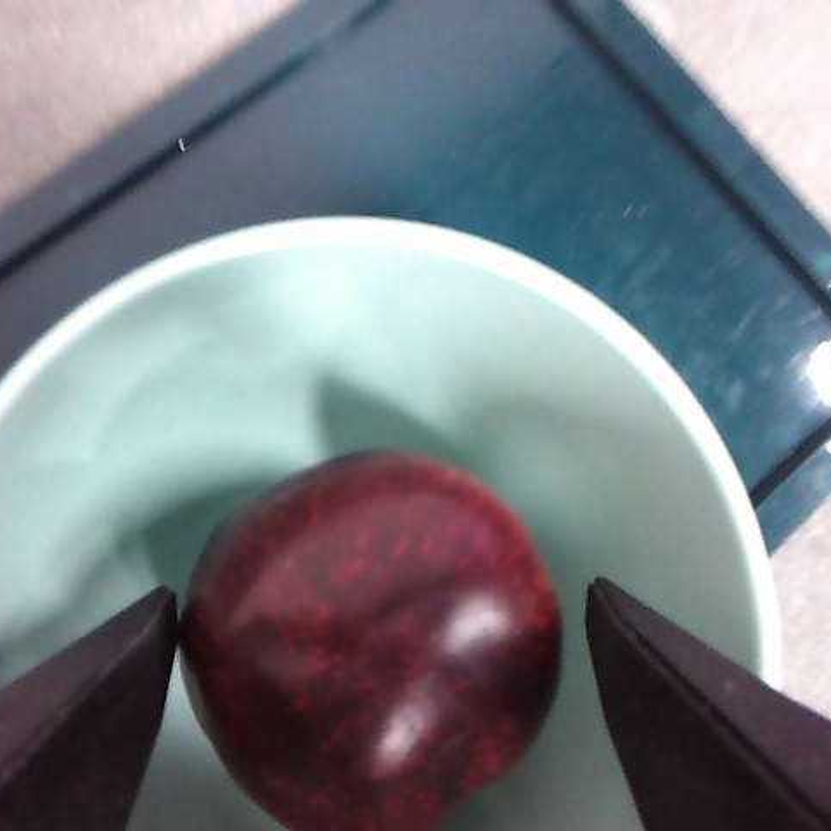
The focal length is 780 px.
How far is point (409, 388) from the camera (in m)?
0.163
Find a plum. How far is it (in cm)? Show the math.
Position in the image: (373, 632)
Edges: (222, 757), (523, 526)
Span in the image = √((523 - 222)² + (757 - 526)²) = 379 px
Actual span ≈ 5.0 cm
Distance from the camera = focal length · actual span / span in the image = 780 · 5.0 / 379 = 10.3 cm
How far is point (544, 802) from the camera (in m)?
0.149
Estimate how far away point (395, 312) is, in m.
0.143
